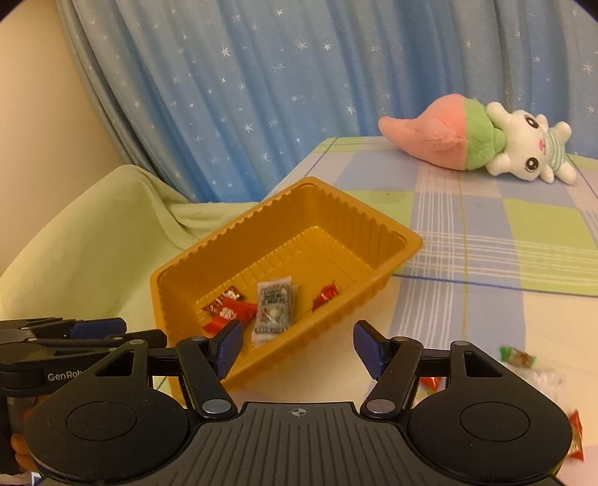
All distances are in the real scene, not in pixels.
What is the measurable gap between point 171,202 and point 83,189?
472 millimetres

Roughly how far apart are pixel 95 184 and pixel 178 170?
39.2 centimetres

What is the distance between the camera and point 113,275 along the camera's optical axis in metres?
0.971

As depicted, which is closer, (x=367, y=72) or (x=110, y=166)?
(x=367, y=72)

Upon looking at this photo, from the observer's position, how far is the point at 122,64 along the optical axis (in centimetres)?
75.1

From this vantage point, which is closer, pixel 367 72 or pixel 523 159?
pixel 523 159

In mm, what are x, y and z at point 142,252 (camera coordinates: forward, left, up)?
(1079, 673, 31)

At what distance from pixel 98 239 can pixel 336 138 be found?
3.113 feet

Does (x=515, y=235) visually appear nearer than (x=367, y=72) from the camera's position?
Yes

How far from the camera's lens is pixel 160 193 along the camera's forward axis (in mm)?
1117

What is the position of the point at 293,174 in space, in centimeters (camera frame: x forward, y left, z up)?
(57.6, 1.0, 17.9)

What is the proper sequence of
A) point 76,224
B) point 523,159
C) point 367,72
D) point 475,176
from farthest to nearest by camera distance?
point 76,224, point 367,72, point 475,176, point 523,159

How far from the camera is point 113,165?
44.27 inches

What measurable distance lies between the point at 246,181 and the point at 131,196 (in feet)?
1.631

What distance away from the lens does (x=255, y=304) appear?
33.5 centimetres

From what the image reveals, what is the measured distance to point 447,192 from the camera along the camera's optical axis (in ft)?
1.284

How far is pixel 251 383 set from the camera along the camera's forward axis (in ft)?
0.876

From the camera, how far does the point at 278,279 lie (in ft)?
1.095

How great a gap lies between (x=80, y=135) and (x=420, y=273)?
1.475 m

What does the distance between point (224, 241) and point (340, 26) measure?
58.1 centimetres

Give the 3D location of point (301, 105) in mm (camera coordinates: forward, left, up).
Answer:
(707, -10, 433)

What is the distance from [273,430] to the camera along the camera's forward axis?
0.163 ft

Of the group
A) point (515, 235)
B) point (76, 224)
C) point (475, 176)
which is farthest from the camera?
point (76, 224)
